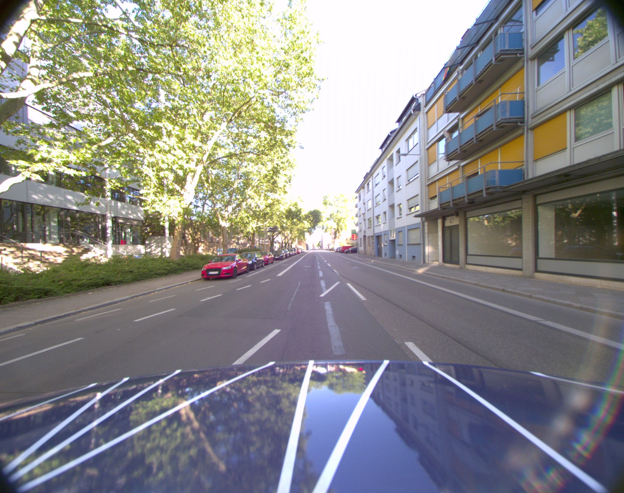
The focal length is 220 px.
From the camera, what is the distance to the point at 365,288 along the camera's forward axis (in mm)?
8859

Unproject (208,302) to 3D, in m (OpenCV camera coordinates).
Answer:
(-3.51, 1.88, 7.43)

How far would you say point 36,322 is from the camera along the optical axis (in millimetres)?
5541

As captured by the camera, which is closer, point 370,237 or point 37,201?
point 37,201

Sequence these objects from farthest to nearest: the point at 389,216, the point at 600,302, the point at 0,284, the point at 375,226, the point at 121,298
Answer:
1. the point at 375,226
2. the point at 389,216
3. the point at 121,298
4. the point at 0,284
5. the point at 600,302

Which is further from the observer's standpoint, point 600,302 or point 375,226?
point 375,226

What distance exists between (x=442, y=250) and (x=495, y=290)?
762 centimetres

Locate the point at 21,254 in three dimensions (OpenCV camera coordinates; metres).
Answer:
(-16.28, 0.47, 12.40)

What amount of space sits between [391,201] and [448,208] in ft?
44.6

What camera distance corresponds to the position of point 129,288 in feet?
33.2

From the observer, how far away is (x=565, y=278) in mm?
7796

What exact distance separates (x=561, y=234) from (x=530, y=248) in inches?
266

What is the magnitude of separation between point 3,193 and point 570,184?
58.7 ft

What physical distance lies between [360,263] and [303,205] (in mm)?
30893

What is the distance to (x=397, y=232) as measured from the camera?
925 inches

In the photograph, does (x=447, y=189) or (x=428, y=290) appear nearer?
(x=428, y=290)

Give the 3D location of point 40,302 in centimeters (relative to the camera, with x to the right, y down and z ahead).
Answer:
(-867, 179, 705)

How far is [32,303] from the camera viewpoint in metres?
6.81

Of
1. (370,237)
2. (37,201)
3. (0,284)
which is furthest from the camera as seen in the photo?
(370,237)

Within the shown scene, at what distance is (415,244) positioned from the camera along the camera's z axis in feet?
63.9

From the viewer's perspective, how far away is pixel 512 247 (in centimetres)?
1277

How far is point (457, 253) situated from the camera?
1368cm

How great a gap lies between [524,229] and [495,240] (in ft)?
13.4
